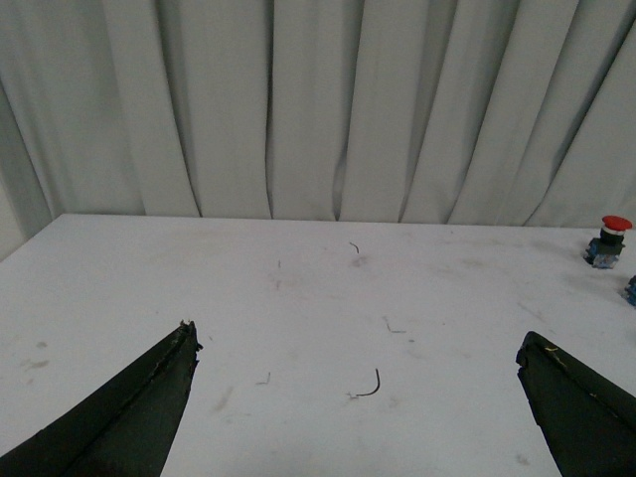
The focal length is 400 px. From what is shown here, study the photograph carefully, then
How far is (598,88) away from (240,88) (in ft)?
1.669

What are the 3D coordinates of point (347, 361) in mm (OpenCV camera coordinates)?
(31, 126, 426)

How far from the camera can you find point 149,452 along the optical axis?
3.10 inches

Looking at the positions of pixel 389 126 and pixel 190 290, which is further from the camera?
pixel 389 126

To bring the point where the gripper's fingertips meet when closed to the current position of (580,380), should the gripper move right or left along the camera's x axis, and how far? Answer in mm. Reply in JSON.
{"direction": "right", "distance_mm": 45}

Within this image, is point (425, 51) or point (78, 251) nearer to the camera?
point (425, 51)

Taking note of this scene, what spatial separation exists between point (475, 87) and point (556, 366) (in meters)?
0.560

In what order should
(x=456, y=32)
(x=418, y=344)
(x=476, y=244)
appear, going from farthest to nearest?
(x=476, y=244)
(x=456, y=32)
(x=418, y=344)

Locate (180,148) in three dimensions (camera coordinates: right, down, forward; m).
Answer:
(-0.210, -0.146, 0.603)

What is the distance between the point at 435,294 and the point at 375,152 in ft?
0.758

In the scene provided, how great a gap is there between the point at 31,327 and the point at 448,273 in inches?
21.18

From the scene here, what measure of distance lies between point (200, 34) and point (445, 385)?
511 mm

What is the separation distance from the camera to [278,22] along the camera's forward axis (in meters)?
0.492

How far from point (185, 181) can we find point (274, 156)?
154 millimetres

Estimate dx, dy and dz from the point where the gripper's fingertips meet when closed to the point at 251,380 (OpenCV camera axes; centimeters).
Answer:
(-7.6, 11.6, 29.8)

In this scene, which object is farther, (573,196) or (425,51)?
(573,196)

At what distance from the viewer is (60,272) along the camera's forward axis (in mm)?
543

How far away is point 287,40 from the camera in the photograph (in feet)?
1.660

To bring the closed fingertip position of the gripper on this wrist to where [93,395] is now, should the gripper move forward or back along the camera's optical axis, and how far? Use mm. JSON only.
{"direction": "back", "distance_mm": 29}

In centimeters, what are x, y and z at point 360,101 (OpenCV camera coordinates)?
(5.9, -20.0, 55.5)

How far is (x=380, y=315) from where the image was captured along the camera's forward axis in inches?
19.37

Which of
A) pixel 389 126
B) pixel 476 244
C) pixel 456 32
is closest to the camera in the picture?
pixel 456 32

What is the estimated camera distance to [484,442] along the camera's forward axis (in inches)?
13.84

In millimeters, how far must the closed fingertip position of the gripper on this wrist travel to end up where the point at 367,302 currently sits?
419

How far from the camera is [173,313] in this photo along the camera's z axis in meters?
0.482

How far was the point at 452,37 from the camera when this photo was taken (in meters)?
0.506

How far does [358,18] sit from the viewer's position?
0.498m
